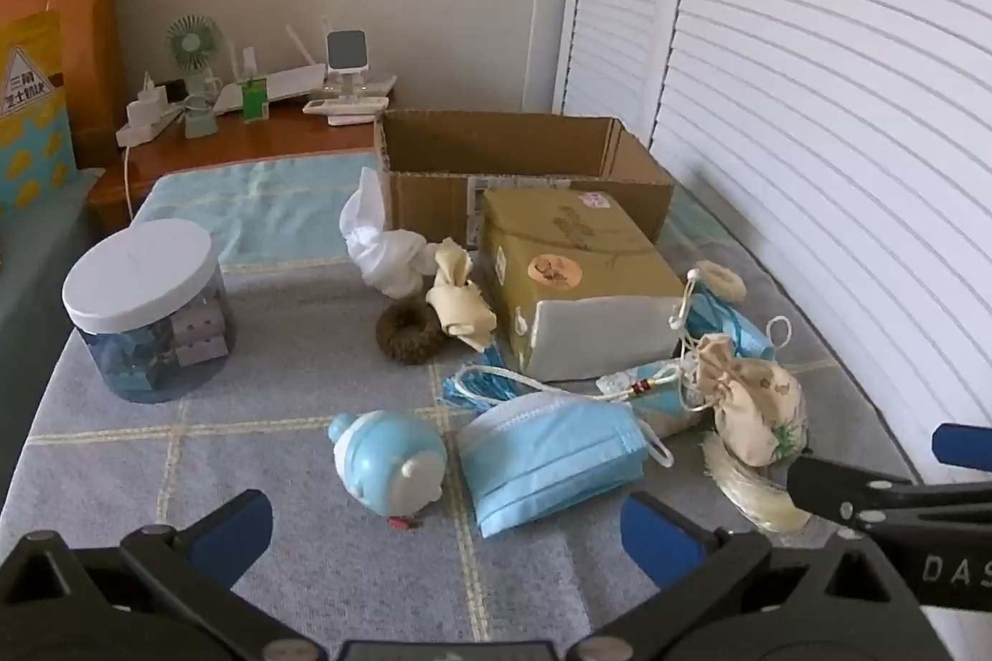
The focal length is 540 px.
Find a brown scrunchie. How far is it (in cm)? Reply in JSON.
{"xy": [407, 333], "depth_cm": 32.1}
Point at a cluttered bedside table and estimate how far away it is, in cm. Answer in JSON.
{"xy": [254, 130], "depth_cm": 74.6}
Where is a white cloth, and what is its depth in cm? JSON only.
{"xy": [382, 246], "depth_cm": 31.6}
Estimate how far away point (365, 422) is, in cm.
22.1
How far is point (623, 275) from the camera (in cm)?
27.8
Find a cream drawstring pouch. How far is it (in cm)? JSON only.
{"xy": [755, 408], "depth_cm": 23.7}
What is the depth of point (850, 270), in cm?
32.2
